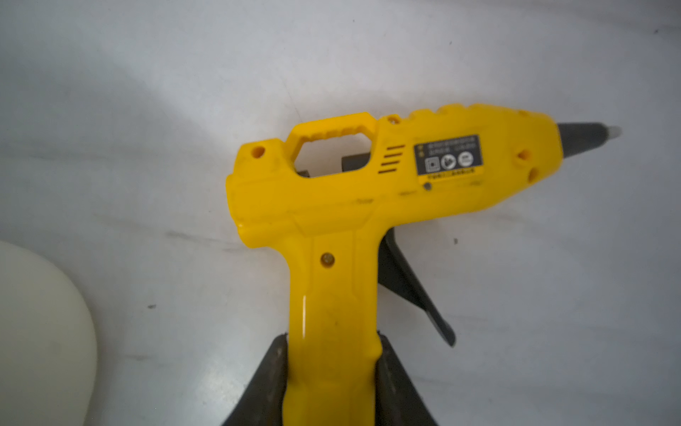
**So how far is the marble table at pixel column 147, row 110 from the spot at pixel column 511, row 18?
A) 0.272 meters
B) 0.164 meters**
B

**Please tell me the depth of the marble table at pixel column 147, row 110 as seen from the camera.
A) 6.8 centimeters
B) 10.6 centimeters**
B

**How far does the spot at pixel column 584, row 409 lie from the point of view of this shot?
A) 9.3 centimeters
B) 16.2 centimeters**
A

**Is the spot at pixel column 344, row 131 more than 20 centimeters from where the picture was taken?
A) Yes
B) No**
B

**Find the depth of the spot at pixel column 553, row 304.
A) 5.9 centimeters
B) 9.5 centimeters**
B

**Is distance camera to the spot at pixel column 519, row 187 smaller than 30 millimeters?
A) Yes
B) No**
B

